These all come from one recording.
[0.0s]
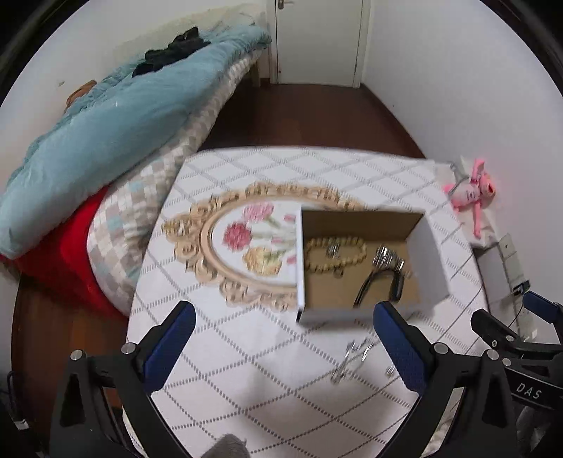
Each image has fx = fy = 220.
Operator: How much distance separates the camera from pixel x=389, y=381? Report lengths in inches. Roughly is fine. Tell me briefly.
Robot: The distance from the camera to pixel x=389, y=381 is 8 inches.
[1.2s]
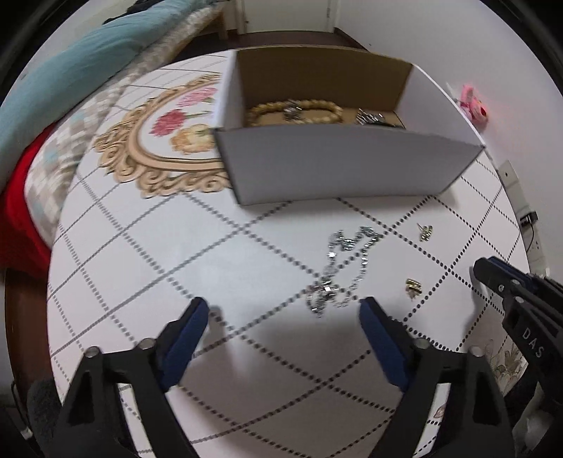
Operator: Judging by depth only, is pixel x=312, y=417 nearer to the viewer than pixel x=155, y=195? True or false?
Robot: True.
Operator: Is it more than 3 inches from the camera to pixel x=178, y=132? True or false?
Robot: True.
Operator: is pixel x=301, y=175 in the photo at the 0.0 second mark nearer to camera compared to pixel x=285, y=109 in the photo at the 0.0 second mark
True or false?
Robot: True.
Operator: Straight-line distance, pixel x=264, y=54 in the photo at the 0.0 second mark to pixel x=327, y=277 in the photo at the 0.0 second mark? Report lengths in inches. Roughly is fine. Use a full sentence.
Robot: distance from pixel x=264, y=54 in the photo at the 0.0 second mark to pixel x=327, y=277 in the photo at the 0.0 second mark is roughly 87 inches
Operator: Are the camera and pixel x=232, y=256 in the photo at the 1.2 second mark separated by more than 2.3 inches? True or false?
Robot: True.
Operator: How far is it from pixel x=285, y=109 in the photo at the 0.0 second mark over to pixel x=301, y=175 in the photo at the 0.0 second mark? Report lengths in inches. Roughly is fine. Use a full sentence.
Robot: The vector from pixel x=285, y=109 in the photo at the 0.0 second mark to pixel x=301, y=175 in the photo at the 0.0 second mark has a length of 54 inches.
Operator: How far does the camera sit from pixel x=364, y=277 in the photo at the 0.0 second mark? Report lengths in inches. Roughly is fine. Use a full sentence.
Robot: The scene depth at pixel x=364, y=277 in the photo at the 0.0 second mark is 11 inches.
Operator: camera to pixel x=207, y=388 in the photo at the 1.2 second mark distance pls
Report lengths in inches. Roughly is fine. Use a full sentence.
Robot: Measured from the camera, pixel x=207, y=388 in the photo at the 1.2 second mark is 4 inches away.
